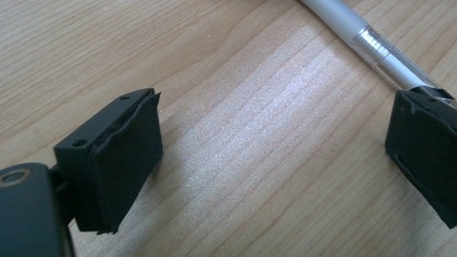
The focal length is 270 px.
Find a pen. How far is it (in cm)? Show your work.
Location: (402, 73)
Edge pixels: (363, 58), (381, 37)
Apparent span = √((381 - 363)² + (58 - 37)²) = 28 px
Physical span ≈ 1.1 cm
Depth = focal length × physical span / apparent span = 270 × 1.1 / 28 = 10.6 cm
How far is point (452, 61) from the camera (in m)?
0.12
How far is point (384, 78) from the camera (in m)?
0.11
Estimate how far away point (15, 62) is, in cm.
11.4
